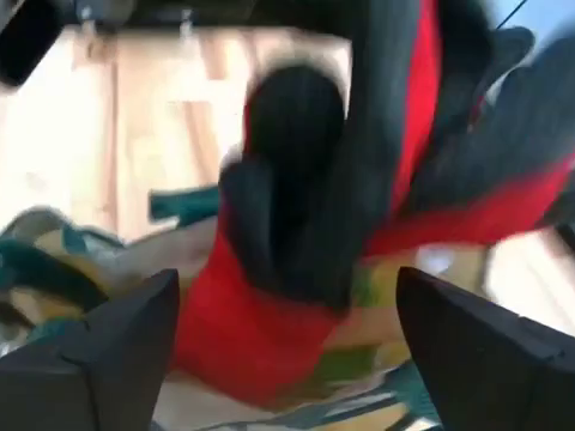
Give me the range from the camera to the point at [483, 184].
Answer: approx. 9.1 cm
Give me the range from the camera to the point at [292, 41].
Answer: approx. 47.5 cm
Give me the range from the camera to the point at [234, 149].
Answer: approx. 35.8 cm
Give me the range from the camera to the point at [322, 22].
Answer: approx. 10.9 cm
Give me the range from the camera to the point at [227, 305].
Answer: approx. 11.1 cm
